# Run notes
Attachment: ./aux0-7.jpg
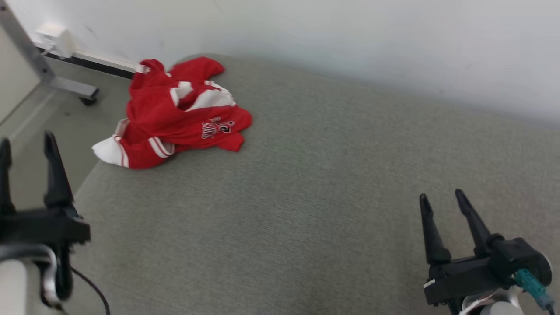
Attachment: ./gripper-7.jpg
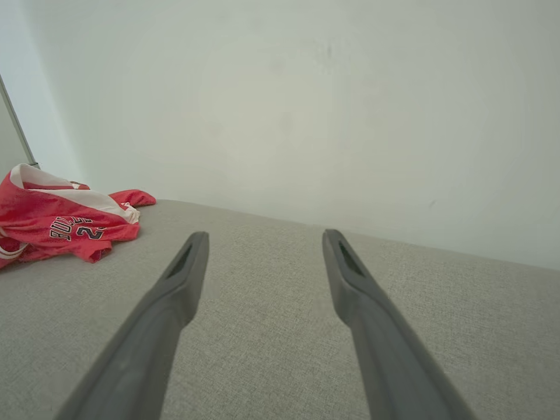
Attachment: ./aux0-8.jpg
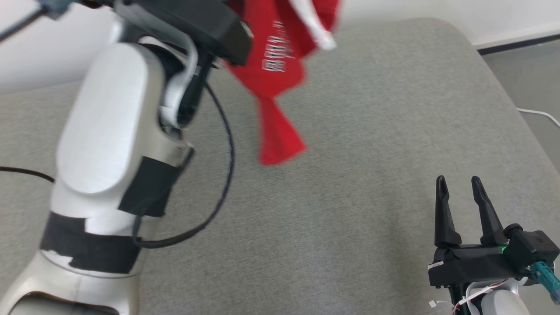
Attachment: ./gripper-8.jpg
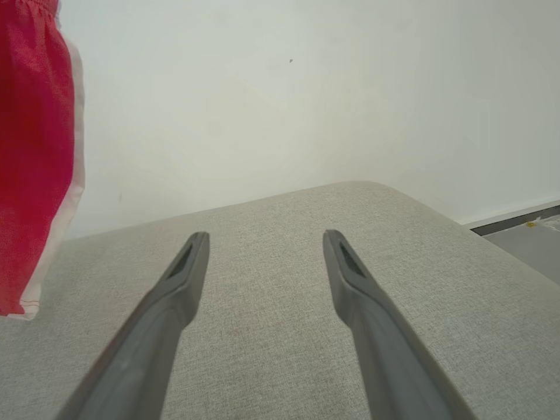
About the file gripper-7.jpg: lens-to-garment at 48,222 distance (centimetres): 36
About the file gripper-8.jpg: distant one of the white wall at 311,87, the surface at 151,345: white wall at 311,87
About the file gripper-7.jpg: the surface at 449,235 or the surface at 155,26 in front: surface at 449,235
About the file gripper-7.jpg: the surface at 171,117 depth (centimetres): 71
